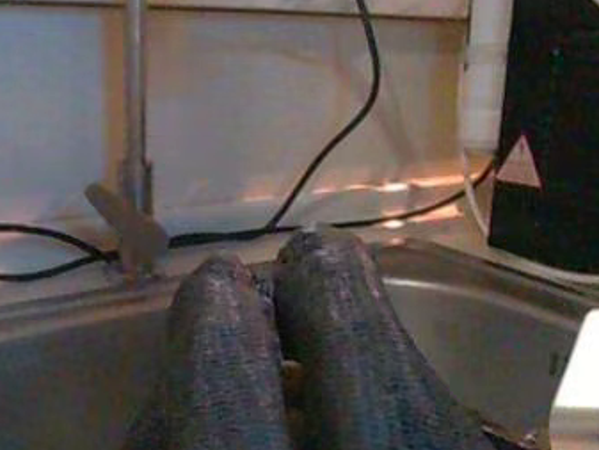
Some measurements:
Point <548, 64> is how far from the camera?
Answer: 0.586 m, roughly.
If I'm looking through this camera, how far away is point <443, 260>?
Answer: Roughly 0.621 m from the viewpoint.
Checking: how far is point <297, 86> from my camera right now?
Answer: It's 0.644 m away.
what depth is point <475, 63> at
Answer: It's 0.625 m away.
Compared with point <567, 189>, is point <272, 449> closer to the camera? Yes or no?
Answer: Yes
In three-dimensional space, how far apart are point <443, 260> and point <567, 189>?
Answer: Roughly 0.111 m in a straight line.
